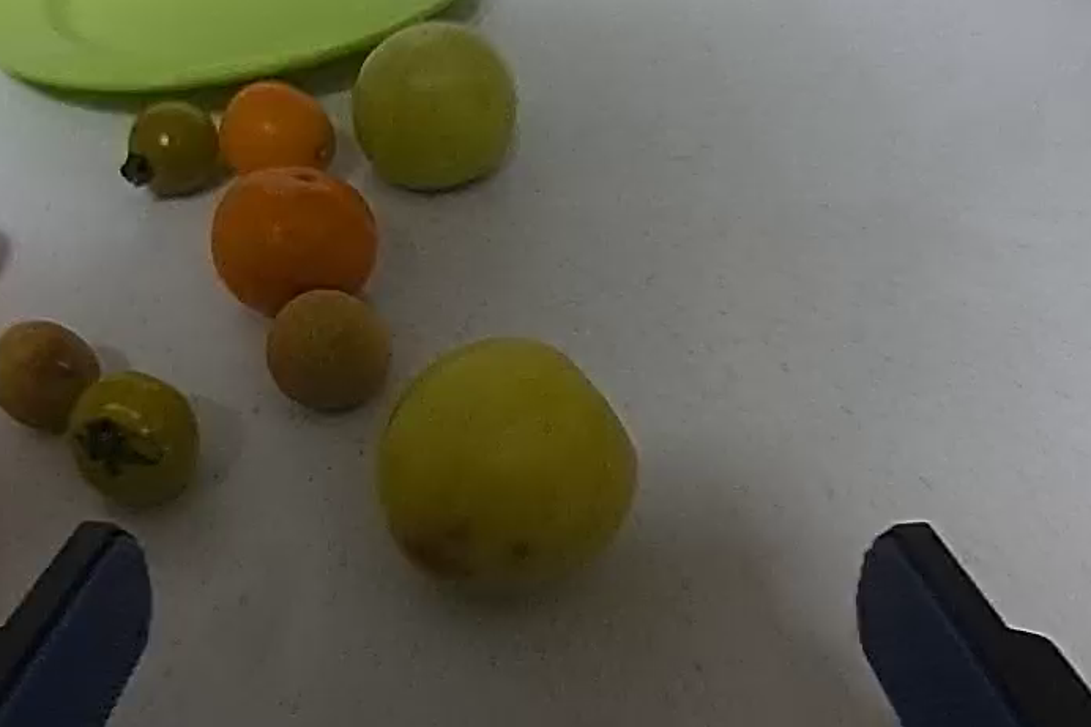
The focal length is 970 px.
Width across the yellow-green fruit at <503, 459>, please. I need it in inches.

1.8 inches

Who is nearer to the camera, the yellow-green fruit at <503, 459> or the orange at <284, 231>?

The yellow-green fruit

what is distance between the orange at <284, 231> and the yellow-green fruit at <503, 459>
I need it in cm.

9.3 centimetres

